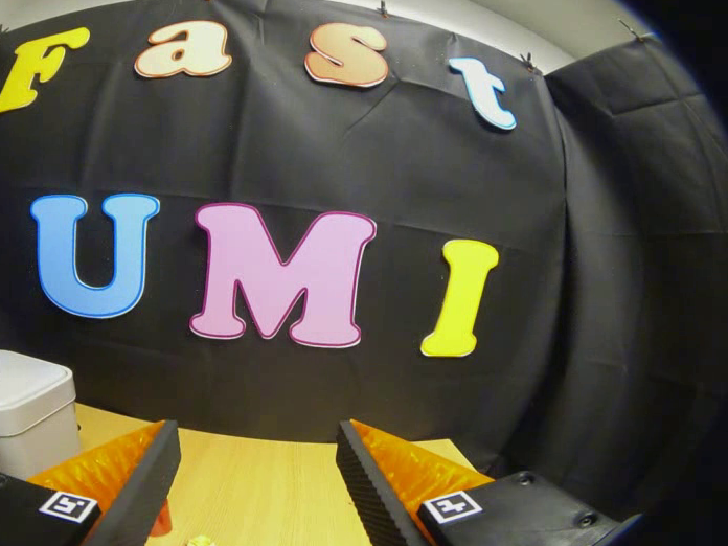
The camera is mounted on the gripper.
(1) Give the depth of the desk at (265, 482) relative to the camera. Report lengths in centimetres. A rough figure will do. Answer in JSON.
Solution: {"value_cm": 54}
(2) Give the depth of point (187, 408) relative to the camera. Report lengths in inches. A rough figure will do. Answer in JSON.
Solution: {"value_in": 26}
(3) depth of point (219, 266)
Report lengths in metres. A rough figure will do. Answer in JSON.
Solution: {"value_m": 0.62}
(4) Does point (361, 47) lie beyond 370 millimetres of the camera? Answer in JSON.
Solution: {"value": true}
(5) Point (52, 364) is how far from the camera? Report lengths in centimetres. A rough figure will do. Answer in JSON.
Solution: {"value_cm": 35}
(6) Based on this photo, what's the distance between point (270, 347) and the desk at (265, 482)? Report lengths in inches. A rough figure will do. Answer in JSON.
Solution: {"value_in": 13}
